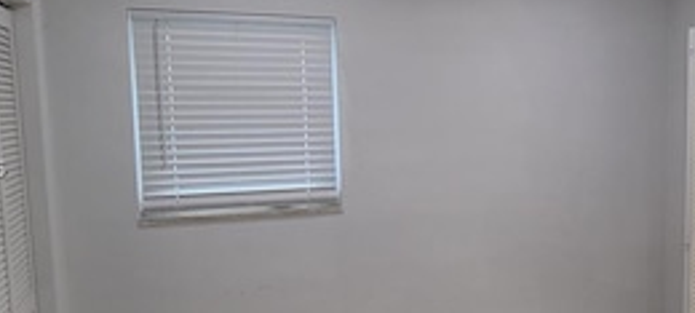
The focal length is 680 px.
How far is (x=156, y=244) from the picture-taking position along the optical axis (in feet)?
10.7

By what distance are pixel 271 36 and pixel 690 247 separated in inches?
90.0

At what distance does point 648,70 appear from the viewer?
368 centimetres

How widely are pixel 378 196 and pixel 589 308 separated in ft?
4.67

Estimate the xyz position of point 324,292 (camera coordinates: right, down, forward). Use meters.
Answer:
(-0.08, 0.66, 3.41)

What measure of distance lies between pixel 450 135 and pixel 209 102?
1.13m

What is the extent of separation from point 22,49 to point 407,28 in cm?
154

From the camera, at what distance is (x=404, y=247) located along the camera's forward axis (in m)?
3.47

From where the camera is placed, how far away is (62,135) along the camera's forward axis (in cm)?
314

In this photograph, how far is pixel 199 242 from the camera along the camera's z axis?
3.28m

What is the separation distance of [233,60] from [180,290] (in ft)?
3.43

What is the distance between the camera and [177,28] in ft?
10.6

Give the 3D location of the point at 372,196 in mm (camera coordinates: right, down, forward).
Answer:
(148, 198, 3414)

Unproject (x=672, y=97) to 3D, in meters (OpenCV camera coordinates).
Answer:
(1.88, -0.35, 3.67)

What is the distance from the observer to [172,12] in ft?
10.5

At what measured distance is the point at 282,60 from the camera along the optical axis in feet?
10.9

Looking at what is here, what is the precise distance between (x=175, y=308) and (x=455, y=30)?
183 centimetres

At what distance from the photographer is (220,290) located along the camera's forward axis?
3317 millimetres
